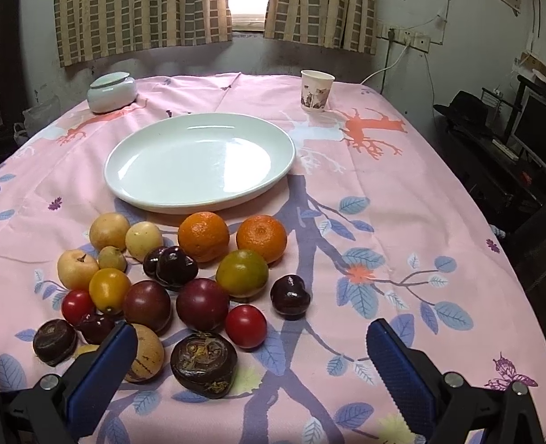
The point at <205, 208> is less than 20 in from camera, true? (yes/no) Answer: yes
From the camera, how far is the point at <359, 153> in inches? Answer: 16.4 in
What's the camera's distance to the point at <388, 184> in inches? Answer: 14.1 in
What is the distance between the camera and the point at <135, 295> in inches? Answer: 7.0 in
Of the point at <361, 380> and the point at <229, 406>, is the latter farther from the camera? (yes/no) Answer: no
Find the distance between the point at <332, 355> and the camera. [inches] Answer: 7.3 in
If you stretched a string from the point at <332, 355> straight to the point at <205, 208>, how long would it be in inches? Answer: 7.0 in
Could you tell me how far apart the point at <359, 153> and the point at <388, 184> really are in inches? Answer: 3.4 in
